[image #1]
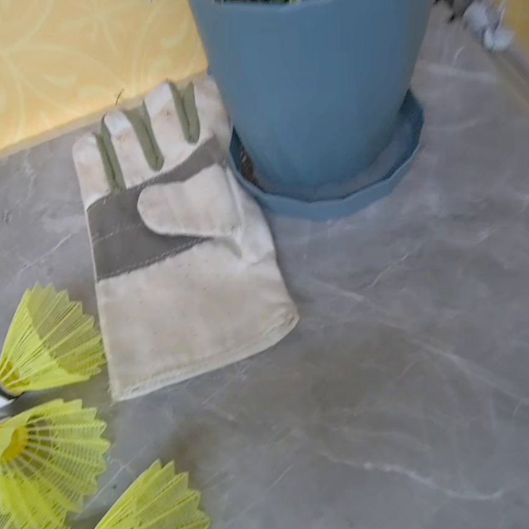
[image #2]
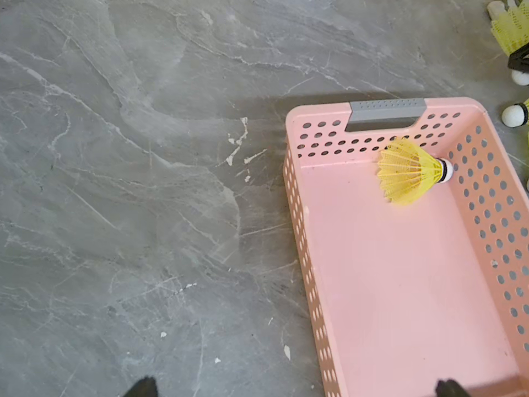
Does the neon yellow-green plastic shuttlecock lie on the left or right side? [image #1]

left

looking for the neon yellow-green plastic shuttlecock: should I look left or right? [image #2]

right

